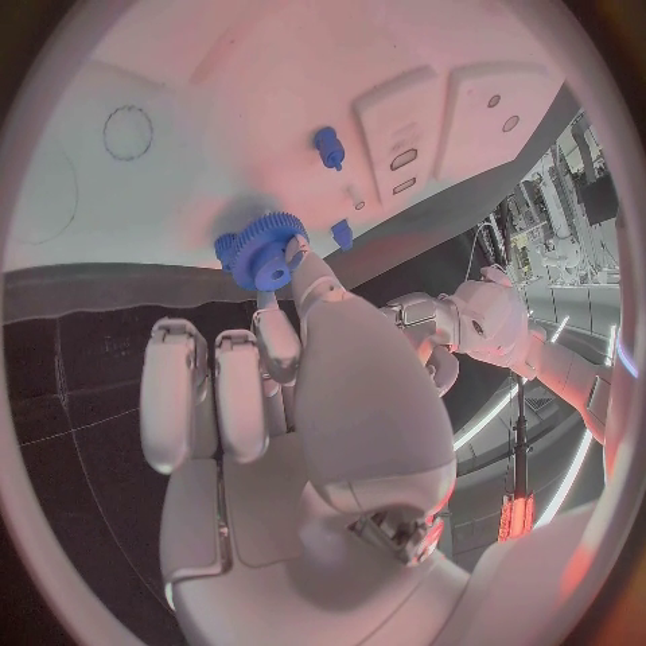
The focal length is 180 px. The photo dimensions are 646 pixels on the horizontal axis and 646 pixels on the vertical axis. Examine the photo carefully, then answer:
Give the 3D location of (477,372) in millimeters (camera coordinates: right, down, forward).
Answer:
(1176, 293, 1003)

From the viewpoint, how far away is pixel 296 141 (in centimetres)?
8.7

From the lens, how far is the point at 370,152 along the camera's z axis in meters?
0.102

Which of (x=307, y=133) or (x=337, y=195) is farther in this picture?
(x=337, y=195)

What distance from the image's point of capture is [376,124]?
0.263 feet

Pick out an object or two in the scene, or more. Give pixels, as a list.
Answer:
- board [162,82]

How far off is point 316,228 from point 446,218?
29.9 cm

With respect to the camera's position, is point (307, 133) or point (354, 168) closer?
point (307, 133)

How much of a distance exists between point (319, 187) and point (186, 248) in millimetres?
118

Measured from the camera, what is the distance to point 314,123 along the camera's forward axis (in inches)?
3.09

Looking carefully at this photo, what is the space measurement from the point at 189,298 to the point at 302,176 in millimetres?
189

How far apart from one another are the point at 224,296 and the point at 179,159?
207mm

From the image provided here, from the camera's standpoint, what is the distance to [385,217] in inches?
8.73

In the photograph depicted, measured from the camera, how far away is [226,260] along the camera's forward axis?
0.438ft

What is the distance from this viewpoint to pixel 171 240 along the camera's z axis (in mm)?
106

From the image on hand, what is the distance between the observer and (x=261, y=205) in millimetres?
125

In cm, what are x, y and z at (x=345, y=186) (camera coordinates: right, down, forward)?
(2.5, -9.5, 14.0)

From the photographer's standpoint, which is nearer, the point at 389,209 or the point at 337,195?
the point at 337,195
